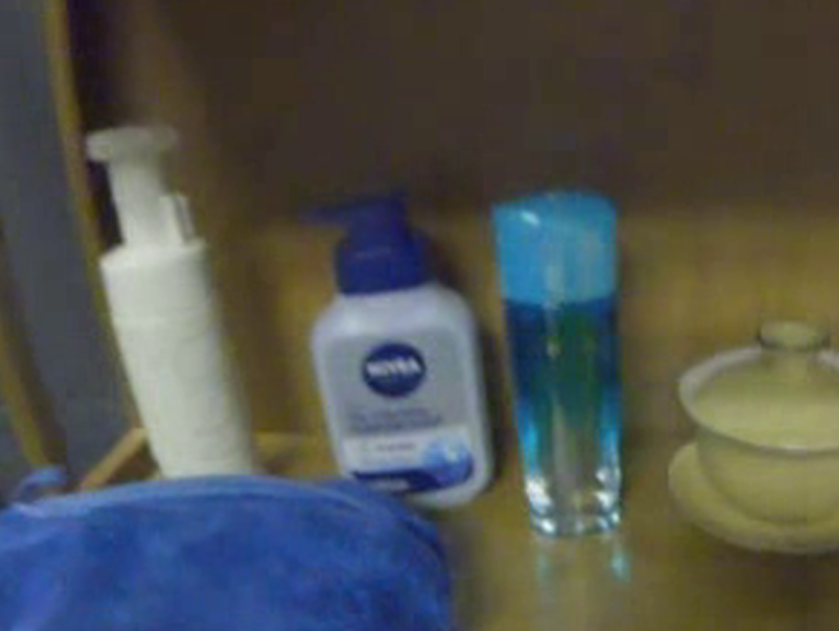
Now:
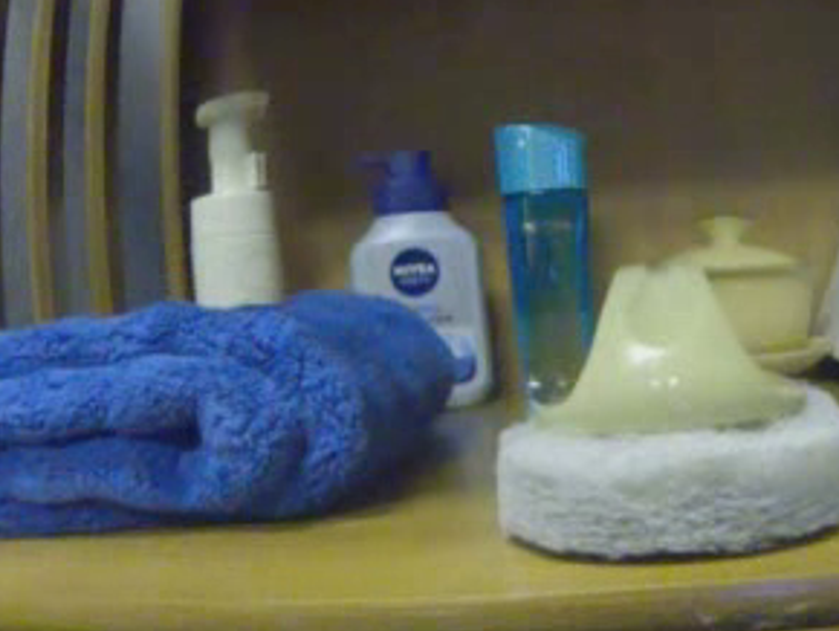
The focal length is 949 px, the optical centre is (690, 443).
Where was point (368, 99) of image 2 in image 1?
[317, 76]
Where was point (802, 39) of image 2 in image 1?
out of view
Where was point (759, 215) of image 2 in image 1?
[831, 261]
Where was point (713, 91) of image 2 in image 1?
[794, 92]
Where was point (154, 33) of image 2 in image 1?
out of view
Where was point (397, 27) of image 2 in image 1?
out of view
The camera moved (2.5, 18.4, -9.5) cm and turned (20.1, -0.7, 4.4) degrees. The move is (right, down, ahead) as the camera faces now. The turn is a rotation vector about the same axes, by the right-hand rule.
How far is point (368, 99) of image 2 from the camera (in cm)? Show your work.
Same point in image 1: (317, 76)
Lens distortion: too large to triangulate
Estimated depth ≈ 46.5 cm
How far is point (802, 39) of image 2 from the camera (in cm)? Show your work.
Same point in image 1: out of view, so can't triangulate
Estimated depth ≈ 46.9 cm
